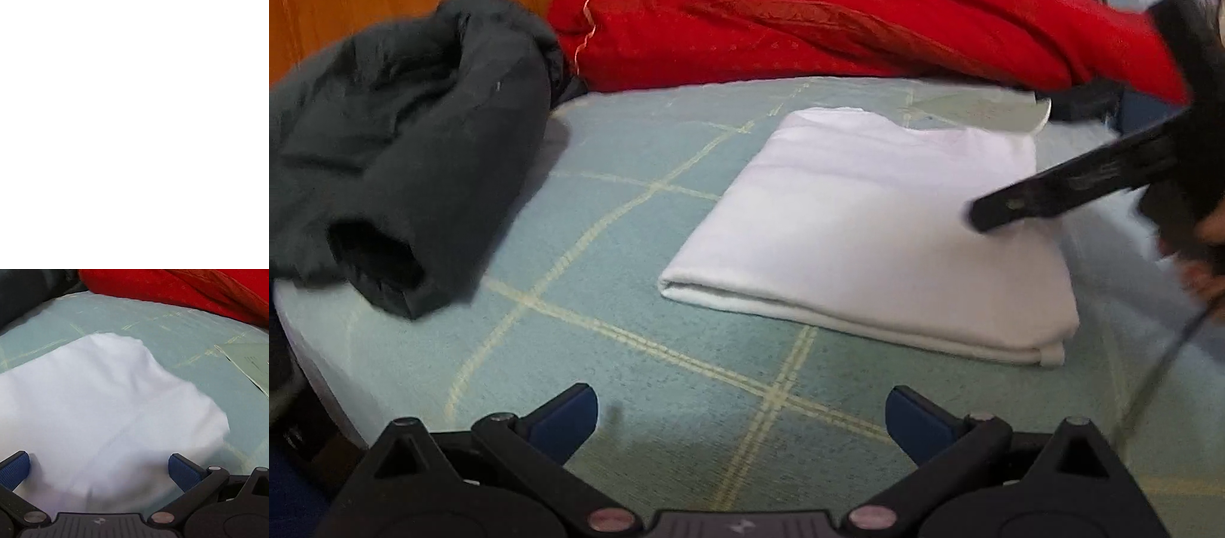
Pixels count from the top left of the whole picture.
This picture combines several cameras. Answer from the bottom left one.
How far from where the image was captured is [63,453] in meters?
0.139

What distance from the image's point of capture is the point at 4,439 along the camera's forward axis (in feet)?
0.491

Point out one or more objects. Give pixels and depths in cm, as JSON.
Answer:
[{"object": "white garment", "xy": [78, 402], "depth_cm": 18.2}]

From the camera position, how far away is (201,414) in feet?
0.547

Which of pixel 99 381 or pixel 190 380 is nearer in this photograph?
pixel 99 381

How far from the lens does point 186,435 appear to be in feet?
0.515

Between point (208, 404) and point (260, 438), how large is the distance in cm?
8.3

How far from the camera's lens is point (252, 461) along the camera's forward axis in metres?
0.175

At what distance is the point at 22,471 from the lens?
0.110 meters

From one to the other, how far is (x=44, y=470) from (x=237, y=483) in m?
0.113

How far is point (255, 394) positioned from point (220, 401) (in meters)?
0.061

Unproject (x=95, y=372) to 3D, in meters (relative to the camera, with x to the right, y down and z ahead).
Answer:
(-0.040, -0.033, 0.222)

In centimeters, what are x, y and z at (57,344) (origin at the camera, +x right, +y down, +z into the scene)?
(-12.3, -9.8, 32.7)

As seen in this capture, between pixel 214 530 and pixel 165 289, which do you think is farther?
pixel 165 289

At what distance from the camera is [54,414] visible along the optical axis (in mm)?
170

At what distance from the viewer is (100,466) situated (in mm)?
135

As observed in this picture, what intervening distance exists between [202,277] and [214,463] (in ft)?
1.561

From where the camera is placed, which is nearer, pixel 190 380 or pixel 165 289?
pixel 190 380
